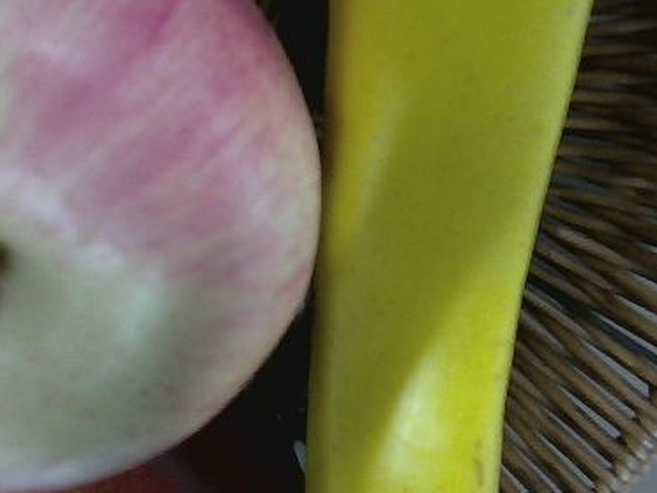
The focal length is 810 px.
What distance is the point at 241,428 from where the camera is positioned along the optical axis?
14.7cm

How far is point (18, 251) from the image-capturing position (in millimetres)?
96

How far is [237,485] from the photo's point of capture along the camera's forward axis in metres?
0.143

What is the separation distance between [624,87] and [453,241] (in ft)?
0.191

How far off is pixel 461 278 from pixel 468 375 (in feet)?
0.053

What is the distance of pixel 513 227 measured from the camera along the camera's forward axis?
0.401ft

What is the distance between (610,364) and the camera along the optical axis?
178 mm

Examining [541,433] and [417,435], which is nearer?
[417,435]

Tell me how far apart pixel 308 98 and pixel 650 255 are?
7.5 cm

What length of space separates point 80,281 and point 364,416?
0.051 metres

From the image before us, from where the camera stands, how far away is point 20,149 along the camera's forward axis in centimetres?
8.9

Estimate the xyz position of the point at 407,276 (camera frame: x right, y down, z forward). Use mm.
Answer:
(12, 4, 122)

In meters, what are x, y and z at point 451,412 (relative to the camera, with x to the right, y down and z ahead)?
(0.019, 0.026, 0.128)

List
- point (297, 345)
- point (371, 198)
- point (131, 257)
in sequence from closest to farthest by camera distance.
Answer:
point (131, 257) → point (371, 198) → point (297, 345)

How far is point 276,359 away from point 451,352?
3.8 cm

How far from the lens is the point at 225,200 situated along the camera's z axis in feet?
0.333

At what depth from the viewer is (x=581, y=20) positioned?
0.378 feet

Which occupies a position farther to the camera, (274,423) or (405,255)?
(274,423)

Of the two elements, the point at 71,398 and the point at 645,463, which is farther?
the point at 645,463

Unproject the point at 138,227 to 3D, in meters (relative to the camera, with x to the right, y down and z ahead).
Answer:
(-0.023, -0.002, 0.097)

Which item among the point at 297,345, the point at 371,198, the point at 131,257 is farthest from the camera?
the point at 297,345

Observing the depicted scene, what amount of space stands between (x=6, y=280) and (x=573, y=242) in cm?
11.7

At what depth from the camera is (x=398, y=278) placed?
0.122 metres
